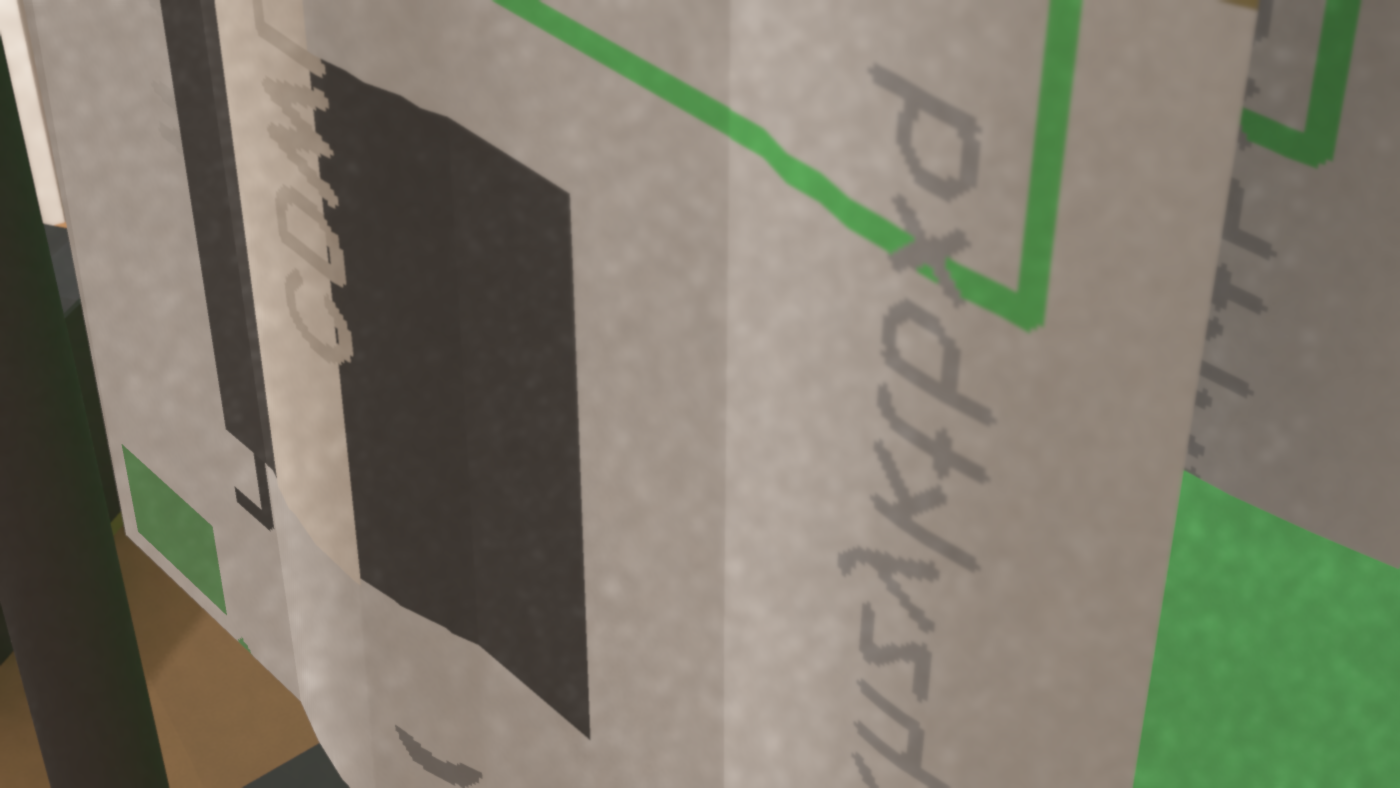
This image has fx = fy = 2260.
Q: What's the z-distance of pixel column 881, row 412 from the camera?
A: 178 mm.
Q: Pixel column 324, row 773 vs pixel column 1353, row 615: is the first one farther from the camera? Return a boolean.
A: True
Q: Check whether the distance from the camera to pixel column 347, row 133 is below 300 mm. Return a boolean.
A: True
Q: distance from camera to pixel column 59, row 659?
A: 447 mm.
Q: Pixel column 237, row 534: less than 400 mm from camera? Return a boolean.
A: True
